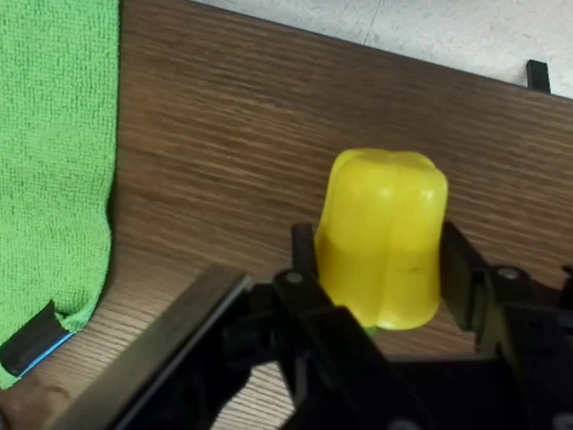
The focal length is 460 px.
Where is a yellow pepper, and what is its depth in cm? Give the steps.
Location: (377, 241)
Endpoints: (373, 326), (386, 151)
Size in pixels = √((386 − 373)² + (326 − 151)²) = 175 px
Actual size ≈ 6.0 cm
Depth = focal length × actual size ÷ size in pixels = 460 × 6.0 ÷ 175 = 15.8 cm
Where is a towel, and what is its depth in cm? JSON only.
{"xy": [6, 38], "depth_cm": 20.4}
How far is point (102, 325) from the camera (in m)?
0.243
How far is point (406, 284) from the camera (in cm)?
15.5
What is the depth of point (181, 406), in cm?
8.4
